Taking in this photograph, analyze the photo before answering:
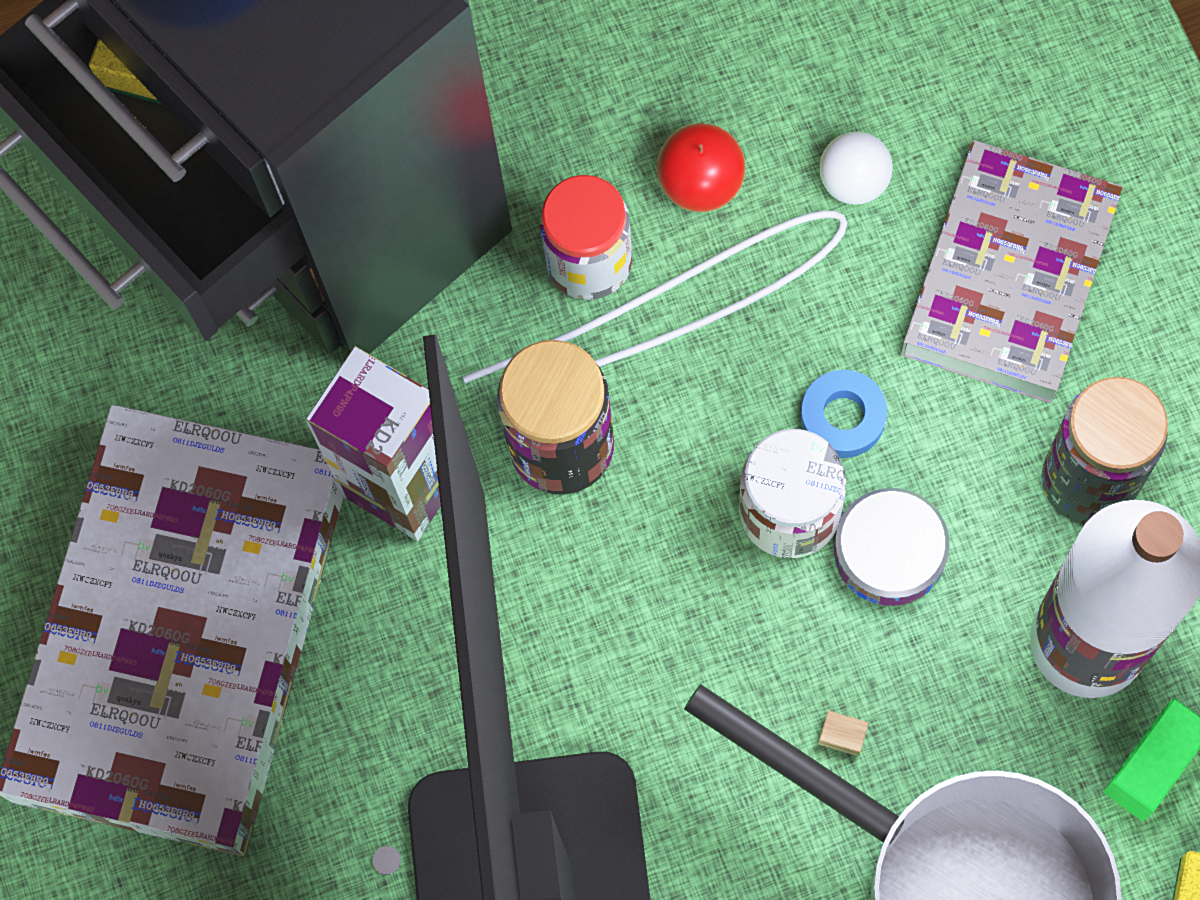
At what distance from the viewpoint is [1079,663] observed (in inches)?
71.28

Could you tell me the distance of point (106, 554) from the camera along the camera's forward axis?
1.906 metres

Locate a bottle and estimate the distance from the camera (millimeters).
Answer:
(1116, 598), 1665 millimeters

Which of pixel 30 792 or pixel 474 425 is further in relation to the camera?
pixel 474 425

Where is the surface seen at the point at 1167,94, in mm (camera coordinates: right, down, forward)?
(453, -284, 2037)

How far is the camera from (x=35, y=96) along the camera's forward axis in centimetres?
185.0

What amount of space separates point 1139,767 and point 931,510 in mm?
242

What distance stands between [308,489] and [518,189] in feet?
1.009

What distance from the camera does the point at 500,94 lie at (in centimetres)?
206.0

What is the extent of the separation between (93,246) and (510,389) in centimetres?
41.1

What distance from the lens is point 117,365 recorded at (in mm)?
2005

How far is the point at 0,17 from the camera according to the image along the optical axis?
3014 millimetres

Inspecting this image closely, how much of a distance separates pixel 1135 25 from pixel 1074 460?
43.1 cm

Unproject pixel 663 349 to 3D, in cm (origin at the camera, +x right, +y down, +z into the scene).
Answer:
(5.0, -7.8, 199.2)

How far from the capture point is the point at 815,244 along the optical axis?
201.2 cm

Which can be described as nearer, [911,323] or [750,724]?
[750,724]

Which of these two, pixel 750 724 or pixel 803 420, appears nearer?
pixel 750 724

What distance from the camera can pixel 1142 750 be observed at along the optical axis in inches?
72.36
